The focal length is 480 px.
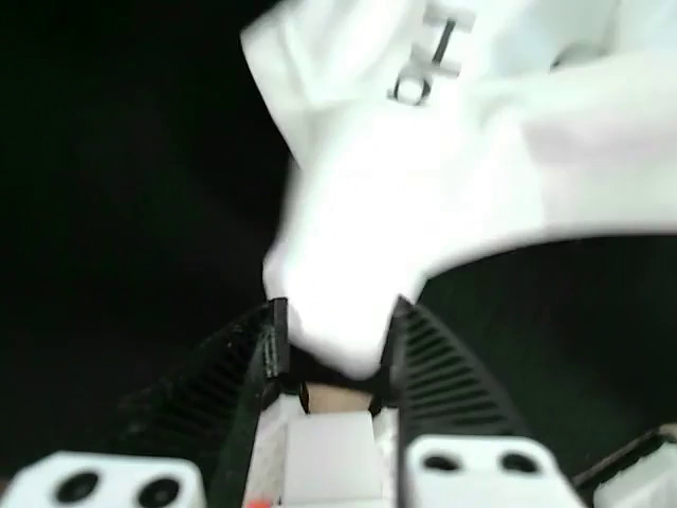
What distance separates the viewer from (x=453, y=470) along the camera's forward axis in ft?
0.252

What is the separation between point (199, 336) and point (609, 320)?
0.192 meters

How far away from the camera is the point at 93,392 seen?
245 mm

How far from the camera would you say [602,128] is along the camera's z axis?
0.177 meters

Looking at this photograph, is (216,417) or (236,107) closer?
(216,417)

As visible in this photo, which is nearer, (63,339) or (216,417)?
(216,417)

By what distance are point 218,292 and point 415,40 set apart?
13.9cm

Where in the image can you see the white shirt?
(423, 159)

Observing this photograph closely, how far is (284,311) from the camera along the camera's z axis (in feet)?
0.420

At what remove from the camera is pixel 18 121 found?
20.3cm

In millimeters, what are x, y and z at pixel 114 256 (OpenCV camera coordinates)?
(-97, 4, 221)

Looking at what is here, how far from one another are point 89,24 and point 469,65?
0.502 ft

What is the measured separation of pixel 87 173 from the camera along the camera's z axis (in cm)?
21.0

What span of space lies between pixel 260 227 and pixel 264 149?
0.034m

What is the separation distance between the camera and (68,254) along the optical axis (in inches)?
8.74

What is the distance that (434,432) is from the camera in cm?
8.3

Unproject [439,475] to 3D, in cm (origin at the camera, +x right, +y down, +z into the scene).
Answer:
(1.7, 3.5, 7.4)
